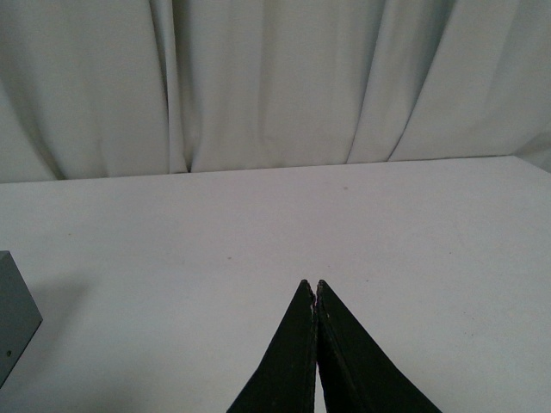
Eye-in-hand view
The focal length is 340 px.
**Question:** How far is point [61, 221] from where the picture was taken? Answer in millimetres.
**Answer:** Approximately 471 millimetres.

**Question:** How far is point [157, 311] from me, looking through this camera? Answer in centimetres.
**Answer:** Approximately 33.3 centimetres.

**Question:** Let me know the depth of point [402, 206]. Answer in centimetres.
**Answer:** Approximately 51.3 centimetres.

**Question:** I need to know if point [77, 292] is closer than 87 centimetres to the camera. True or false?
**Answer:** True.

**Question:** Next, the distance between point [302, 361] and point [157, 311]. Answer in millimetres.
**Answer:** Approximately 300 millimetres.

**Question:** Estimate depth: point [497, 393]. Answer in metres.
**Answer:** Approximately 0.264 metres.

